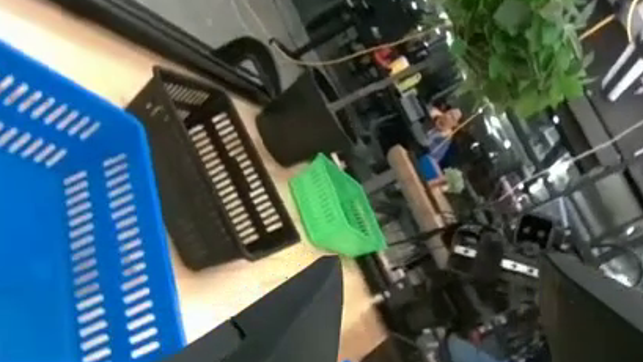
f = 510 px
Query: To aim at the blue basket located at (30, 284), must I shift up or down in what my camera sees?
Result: down
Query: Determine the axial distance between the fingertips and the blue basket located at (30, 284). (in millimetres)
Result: 116
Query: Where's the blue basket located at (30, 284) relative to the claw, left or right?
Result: left
